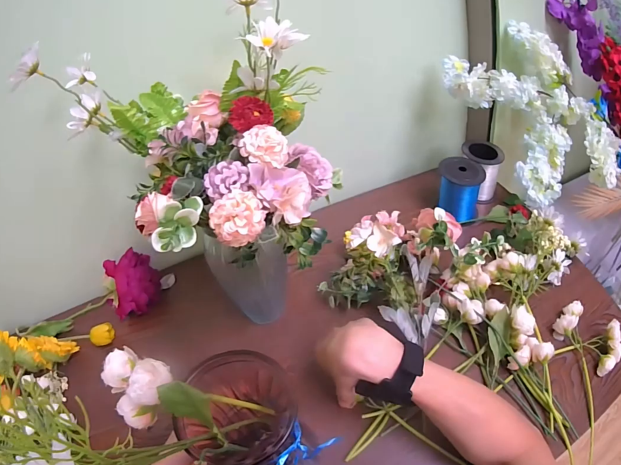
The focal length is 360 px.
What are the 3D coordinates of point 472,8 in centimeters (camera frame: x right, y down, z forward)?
(34.6, -45.2, 57.4)

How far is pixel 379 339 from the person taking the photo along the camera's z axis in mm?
335

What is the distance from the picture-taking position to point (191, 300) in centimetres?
60.4

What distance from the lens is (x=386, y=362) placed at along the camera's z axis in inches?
12.57

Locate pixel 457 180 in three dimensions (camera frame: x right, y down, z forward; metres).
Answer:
(0.252, -0.091, 0.579)

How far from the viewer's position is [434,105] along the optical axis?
70.2 cm

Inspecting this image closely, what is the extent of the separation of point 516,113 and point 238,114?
71.5 cm

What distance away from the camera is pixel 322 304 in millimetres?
549

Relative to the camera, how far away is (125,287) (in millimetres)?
558

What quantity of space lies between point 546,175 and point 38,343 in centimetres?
97.4

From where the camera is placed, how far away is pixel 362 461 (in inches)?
14.47

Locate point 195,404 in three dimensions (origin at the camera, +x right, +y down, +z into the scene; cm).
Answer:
(-7.1, 11.0, 20.4)

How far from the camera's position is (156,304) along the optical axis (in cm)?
59.5

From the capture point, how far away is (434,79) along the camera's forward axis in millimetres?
675

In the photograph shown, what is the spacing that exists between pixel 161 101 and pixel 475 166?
53.0 centimetres
